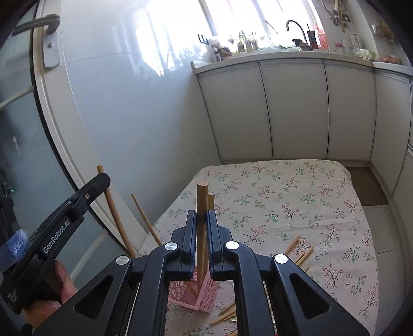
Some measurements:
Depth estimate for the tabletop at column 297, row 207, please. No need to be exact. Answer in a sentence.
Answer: It's about 15 inches away.
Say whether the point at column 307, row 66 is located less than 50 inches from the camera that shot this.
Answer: Yes.
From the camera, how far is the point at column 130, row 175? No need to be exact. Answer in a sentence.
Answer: Its depth is about 20 inches.
